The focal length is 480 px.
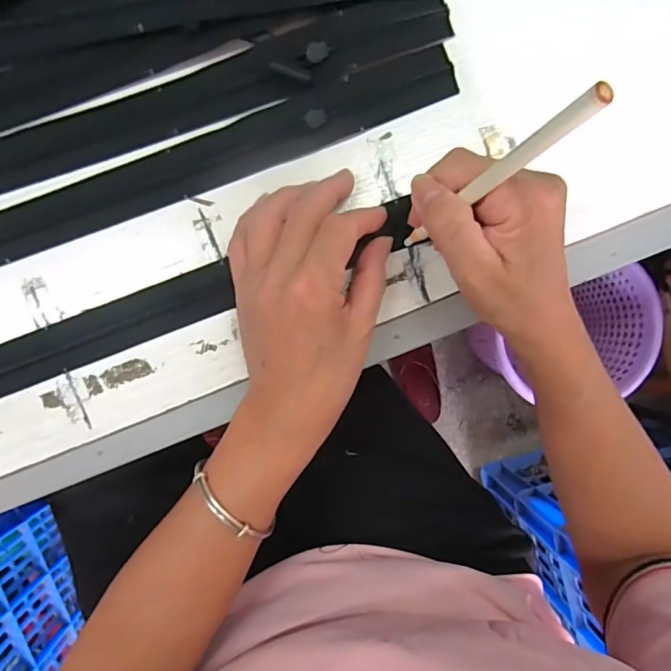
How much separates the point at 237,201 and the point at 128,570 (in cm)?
24.0

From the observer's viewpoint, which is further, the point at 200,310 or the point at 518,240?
the point at 200,310

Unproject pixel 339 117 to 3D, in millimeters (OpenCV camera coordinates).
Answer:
(2, -129, 301)

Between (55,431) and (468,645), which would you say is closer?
(468,645)

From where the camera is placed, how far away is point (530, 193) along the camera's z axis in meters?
0.235

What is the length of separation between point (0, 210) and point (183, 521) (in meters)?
0.217

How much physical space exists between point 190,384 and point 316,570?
177 mm

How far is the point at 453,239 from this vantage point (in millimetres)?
244

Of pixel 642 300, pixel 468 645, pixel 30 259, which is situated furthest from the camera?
pixel 642 300

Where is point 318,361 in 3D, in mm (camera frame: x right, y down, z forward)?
(-9, 14, 253)

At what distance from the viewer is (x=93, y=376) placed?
0.299 m

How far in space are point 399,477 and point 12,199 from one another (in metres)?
0.348

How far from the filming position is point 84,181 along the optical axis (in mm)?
301

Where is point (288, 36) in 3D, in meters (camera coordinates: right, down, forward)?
(-0.027, -0.171, 0.293)

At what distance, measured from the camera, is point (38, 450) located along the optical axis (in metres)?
0.296

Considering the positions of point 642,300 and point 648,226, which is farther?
point 642,300

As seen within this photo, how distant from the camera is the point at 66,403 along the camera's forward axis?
0.298m

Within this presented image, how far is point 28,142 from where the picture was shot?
11.68 inches

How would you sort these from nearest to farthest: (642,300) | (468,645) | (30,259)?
(468,645)
(30,259)
(642,300)

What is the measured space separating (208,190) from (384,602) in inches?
11.73

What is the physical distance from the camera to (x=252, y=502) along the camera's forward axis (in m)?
0.268

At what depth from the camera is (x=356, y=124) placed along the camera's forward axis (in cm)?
30.3

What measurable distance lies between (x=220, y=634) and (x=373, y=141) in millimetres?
355
